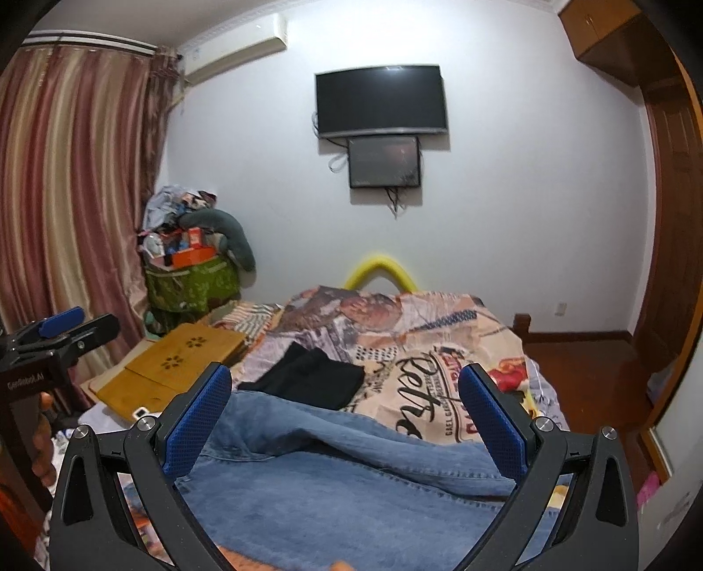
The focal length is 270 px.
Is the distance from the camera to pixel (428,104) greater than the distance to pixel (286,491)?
Yes.
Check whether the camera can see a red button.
No.
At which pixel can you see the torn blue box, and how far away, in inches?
No torn blue box in this image.
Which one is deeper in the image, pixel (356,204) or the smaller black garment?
pixel (356,204)
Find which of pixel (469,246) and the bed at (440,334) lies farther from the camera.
pixel (469,246)
